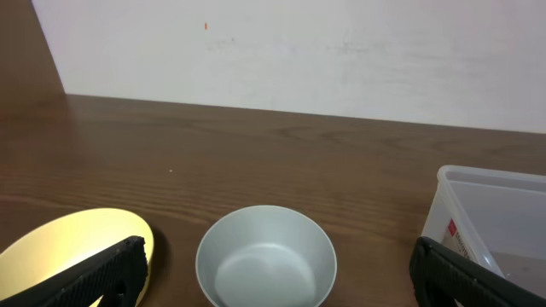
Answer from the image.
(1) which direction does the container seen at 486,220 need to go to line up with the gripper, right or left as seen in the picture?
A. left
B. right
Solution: A.
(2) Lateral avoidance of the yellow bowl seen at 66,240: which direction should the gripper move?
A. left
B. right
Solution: B.
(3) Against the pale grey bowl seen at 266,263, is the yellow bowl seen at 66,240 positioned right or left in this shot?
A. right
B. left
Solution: B.
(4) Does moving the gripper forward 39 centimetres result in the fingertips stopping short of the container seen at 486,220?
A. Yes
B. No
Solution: B.
